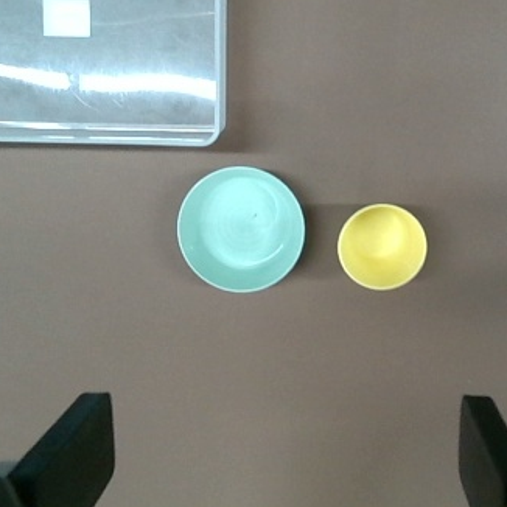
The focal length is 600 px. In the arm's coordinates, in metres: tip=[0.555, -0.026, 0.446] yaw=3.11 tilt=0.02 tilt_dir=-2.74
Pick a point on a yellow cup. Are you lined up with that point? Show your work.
Yellow cup: pixel (383, 240)
Where the gripper would land: (308, 229)
Offset right in the picture ≈ 0.074 m
Offset up in the picture ≈ -0.011 m
Picture right, in the arm's axes = (cos(yaw), sin(yaw)) = (cos(3.11), sin(3.11)) = (-1.000, 0.032)
Picture up, in the arm's axes = (-sin(yaw), cos(yaw)) = (-0.032, -1.000)
Move = offset right * picture right + offset up * picture up = 0.074 * (-1.000, 0.032) + (-0.011) * (-0.032, -1.000) = (-0.074, 0.013) m
Goal = tip + move = (0.555, -0.026) + (-0.074, 0.013) = (0.481, -0.013) m
Length of the move = sqrt((-0.074)^2 + 0.013^2) = 0.075 m
Lined up (within 0.02 m)? 0.075 >= 0.02, so no
